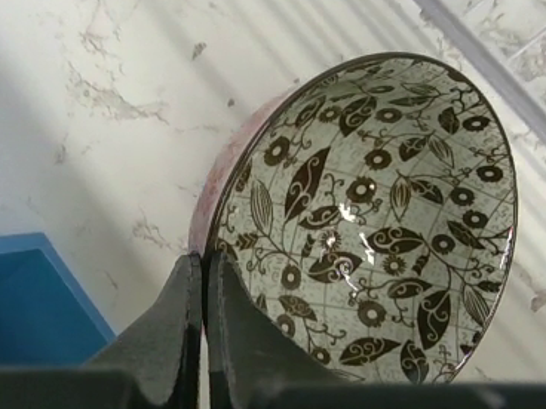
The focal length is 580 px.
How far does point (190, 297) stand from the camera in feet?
0.357

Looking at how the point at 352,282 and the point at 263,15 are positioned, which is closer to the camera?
the point at 352,282

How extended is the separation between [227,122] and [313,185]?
0.139 m

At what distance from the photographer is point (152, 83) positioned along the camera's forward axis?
0.347 m

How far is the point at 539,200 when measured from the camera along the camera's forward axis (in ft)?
0.995

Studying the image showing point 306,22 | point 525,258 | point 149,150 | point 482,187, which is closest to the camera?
point 482,187

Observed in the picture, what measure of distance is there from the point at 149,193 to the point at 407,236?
0.592ft

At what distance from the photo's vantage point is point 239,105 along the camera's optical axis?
1.100 ft

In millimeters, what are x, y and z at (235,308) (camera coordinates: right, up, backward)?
(-7, -18, -103)

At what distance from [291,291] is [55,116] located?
0.226 m

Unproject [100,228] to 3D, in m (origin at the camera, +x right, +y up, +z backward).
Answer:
(-0.108, -0.015, -0.355)

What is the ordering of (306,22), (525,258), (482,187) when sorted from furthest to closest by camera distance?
(306,22) → (525,258) → (482,187)

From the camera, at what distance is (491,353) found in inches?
12.15

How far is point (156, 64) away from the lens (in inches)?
13.63

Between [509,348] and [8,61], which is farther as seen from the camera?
[8,61]

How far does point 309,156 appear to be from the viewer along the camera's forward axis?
204mm

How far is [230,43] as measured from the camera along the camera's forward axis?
0.336m

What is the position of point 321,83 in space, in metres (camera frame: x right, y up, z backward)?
(0.013, 0.035, -0.169)

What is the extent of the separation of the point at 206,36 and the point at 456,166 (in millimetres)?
190

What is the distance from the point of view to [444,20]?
0.311m

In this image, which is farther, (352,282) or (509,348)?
(509,348)

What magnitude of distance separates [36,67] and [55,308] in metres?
0.156

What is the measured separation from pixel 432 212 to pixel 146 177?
0.625 ft
